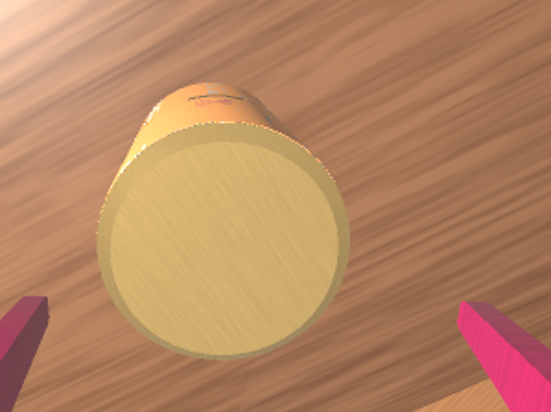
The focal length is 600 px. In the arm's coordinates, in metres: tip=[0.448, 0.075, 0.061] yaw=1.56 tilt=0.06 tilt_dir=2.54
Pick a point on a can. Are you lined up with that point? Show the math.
Can: at (222, 228)
Where the gripper would land: (244, 269)
Gap right in the image ~ -0.006 m
Gap up in the image ~ 0.011 m
Image right, in the arm's axes = (cos(yaw), sin(yaw)) = (cos(1.56), sin(1.56)) = (0.011, 1.000)
Image up, in the arm's axes = (-sin(yaw), cos(yaw)) = (-1.000, 0.011)
Move = gap right * image right + gap up * image up = -0.006 * (0.011, 1.000) + 0.011 * (-1.000, 0.011) = (-0.011, -0.006) m
Goal = tip + move = (0.448, 0.075) + (-0.011, -0.006) = (0.437, 0.069) m
Distance to move = sqrt((-0.011)**2 + (-0.006)**2) = 0.013 m
Lined up (within 0.02 m)? 0.013 < 0.02, so yes
